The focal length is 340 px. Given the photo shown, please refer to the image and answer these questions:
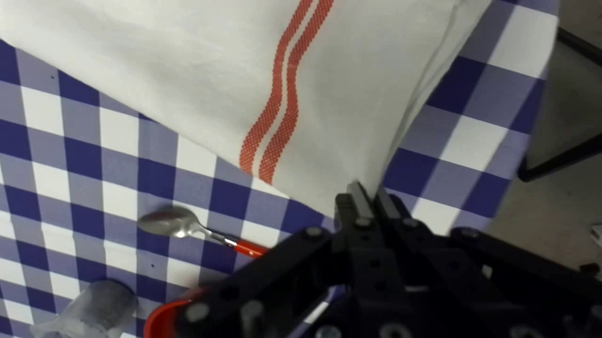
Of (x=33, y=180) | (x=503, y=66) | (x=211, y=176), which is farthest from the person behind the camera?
(x=33, y=180)

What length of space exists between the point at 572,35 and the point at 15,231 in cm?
123.3

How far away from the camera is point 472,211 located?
339 mm

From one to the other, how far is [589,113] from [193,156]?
3.670ft

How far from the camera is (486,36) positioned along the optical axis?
0.871 ft

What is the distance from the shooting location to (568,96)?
962 mm

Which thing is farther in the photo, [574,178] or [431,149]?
[574,178]

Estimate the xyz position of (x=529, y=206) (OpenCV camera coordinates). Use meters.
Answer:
(0.755, 0.125, 1.141)

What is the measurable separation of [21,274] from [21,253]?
0.043 m

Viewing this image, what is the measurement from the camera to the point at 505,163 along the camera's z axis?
1.023 feet

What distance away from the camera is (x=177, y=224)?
0.384 metres

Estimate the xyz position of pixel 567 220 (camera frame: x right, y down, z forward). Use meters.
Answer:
(0.883, 0.170, 1.143)

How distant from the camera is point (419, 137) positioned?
311 millimetres

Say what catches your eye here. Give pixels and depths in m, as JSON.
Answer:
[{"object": "spoon", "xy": [172, 221], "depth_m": 0.383}]

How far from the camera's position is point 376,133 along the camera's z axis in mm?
168

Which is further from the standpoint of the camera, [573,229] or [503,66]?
[573,229]

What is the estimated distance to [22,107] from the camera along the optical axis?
0.351m
